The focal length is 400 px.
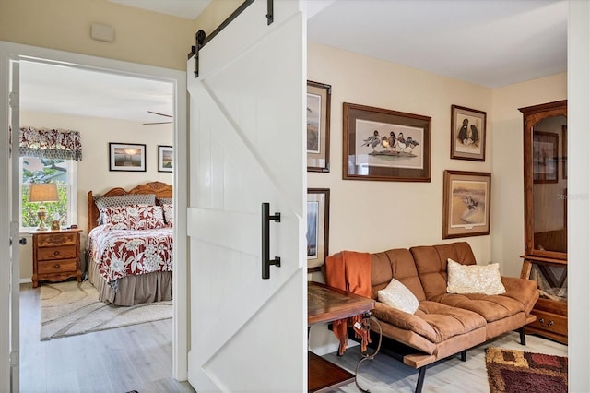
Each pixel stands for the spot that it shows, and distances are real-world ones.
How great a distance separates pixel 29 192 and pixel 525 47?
255 inches

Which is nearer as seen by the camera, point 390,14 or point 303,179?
point 303,179

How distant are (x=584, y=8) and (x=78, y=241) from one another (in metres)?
6.30

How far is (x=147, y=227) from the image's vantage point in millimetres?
6137

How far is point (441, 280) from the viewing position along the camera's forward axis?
366 cm

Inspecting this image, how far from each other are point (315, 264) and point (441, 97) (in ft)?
7.38

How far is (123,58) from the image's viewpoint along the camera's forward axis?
2.50 meters

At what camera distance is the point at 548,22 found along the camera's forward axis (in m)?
2.84

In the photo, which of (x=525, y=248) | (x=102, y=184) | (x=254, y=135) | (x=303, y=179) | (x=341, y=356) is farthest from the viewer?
(x=102, y=184)

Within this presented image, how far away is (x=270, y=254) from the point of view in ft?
5.74

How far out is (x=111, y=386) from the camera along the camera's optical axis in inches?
105

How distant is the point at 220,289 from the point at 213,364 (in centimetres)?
49

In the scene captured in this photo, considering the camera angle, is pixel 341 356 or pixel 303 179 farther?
pixel 341 356

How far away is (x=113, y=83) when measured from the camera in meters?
4.40

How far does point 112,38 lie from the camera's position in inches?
96.6

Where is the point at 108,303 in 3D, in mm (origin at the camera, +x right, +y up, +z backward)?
(-2175, -1251, -4609)

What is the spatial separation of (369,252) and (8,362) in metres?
2.68

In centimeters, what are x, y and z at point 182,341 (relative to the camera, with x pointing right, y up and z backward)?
(-77, -100, -272)

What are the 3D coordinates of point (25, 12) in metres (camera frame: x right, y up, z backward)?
(-1.51, 1.03, -2.21)

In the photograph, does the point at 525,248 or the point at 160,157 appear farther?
the point at 160,157

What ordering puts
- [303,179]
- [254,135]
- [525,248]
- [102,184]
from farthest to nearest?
[102,184] → [525,248] → [254,135] → [303,179]

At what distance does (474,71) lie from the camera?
3982 millimetres

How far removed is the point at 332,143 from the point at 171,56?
4.66ft
